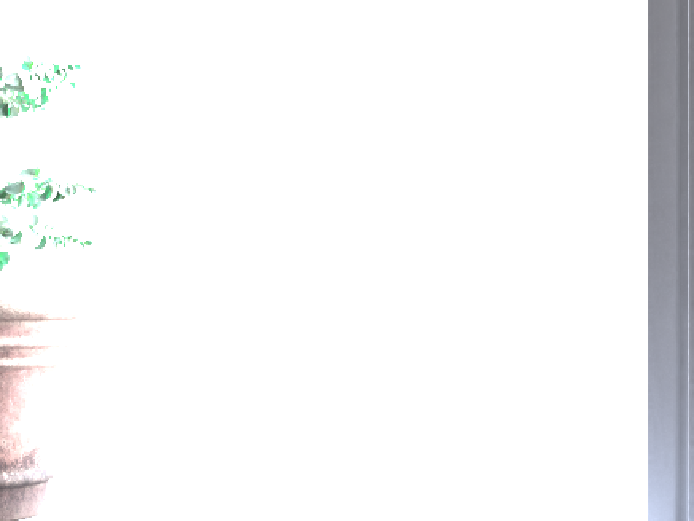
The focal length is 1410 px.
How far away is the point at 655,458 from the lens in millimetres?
1719

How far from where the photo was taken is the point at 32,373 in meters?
2.14

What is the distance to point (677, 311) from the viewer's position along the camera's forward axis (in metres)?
1.72

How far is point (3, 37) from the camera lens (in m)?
2.85

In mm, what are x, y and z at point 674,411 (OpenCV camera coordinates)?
(403, 186, 1710)

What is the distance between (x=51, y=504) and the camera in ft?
7.68

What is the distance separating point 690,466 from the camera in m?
1.67

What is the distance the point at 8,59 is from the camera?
9.38 feet

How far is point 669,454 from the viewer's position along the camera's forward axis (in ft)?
5.61

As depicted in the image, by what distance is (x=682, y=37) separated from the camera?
1.74 metres
